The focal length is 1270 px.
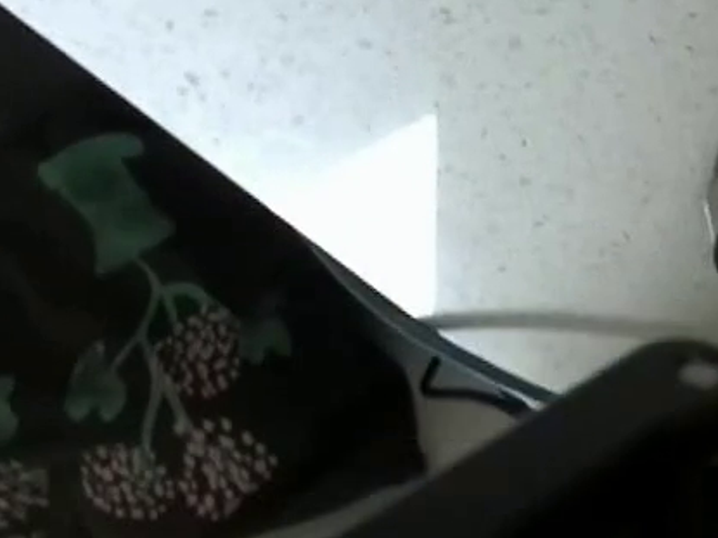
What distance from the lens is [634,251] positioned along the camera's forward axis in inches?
20.60

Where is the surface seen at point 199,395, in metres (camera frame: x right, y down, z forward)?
(-0.099, 0.081, 0.891)

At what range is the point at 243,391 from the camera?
2.926 feet

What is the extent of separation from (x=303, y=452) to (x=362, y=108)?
1.509 feet

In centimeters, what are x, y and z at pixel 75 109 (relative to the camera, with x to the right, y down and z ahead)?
(-19.6, -11.6, 96.9)

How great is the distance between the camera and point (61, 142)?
38.25 inches

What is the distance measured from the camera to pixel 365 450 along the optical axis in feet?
2.98

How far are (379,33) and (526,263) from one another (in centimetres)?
13.3

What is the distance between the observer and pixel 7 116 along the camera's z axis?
1.00m

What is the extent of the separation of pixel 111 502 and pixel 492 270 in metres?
0.46

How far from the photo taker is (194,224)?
91.2 centimetres

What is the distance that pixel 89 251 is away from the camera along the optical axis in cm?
93.1

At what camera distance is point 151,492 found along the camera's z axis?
90.7cm

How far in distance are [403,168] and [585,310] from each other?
11.5cm

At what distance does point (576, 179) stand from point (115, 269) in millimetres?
489

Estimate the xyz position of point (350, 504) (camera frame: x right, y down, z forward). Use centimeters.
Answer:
(-0.2, 16.3, 92.5)

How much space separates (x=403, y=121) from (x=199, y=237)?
44.9 centimetres

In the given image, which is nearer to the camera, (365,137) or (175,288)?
(365,137)

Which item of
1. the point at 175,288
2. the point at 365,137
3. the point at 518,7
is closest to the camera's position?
the point at 518,7

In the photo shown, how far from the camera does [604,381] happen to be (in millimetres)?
120

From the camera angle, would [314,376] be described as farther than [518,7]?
Yes

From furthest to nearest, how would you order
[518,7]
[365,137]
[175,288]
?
[175,288]
[365,137]
[518,7]
